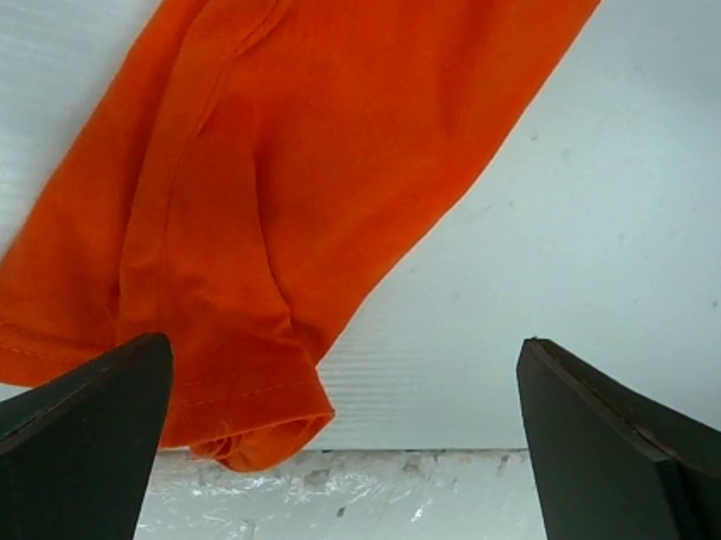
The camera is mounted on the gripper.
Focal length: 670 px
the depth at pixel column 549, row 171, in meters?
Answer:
~0.249 m.
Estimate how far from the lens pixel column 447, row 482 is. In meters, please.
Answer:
~0.316 m.
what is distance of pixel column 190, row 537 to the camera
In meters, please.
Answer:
~0.271 m.
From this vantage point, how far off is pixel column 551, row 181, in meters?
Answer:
~0.252 m.
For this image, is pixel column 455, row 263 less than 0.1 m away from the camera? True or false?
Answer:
False.
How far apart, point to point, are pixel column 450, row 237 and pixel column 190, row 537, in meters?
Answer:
~0.161 m.
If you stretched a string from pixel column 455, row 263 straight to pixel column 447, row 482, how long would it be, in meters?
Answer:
~0.121 m.
